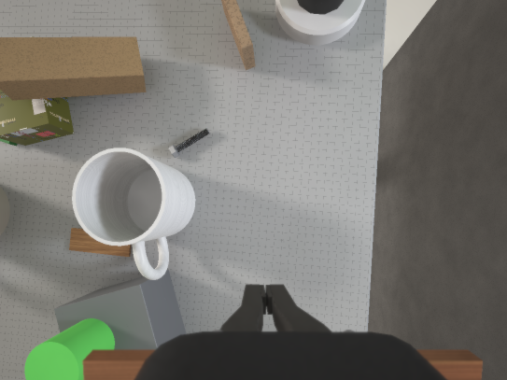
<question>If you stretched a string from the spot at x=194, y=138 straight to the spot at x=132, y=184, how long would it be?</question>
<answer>8.6 cm</answer>
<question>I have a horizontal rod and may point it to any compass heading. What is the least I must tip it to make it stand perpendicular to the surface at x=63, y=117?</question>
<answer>0 degrees</answer>
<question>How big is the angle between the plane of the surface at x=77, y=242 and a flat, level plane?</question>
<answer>0 degrees</answer>
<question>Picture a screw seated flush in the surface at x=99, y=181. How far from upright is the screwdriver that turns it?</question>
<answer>90 degrees</answer>
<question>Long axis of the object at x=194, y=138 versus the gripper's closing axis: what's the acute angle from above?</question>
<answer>30 degrees</answer>
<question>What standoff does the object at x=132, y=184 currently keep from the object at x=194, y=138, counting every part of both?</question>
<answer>1.1 cm</answer>
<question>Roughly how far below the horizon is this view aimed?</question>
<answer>84 degrees</answer>
